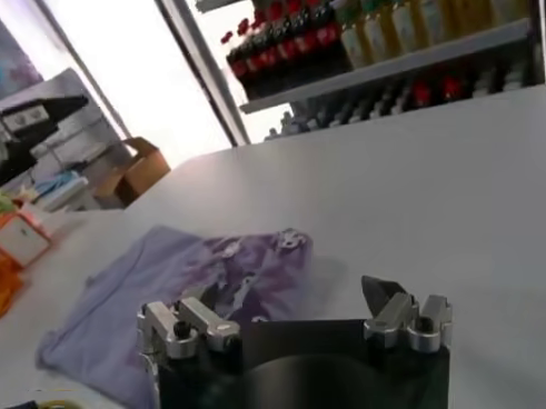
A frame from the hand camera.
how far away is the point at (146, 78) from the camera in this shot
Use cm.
251.9 cm
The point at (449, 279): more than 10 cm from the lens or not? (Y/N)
Y
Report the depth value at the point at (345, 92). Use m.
1.325 m
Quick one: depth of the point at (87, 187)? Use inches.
49.4 in
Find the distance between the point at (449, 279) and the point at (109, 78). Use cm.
295.9 cm
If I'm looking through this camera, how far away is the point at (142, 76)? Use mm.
2522 mm
